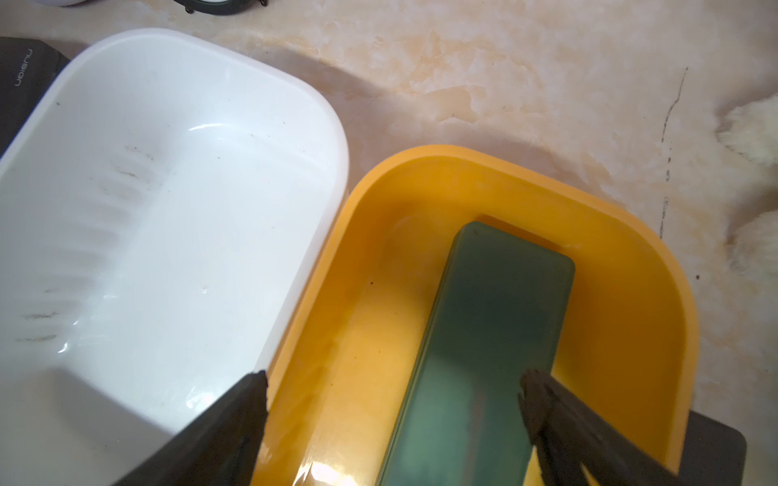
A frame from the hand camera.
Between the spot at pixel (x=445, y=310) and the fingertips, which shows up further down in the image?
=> the fingertips
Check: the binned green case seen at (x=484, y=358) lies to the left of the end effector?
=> no
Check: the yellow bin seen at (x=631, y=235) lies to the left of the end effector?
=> no
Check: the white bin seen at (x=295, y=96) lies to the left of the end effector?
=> yes
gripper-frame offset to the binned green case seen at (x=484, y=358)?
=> 5.1 cm right, then 3.6 cm down, then 4.6 cm forward
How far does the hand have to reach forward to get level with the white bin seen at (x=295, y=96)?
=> 10.3 cm
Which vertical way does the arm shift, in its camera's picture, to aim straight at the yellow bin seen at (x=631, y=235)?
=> up
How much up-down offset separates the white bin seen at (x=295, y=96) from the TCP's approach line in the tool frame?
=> 8.6 cm up
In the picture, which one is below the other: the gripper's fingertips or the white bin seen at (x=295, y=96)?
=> the gripper's fingertips
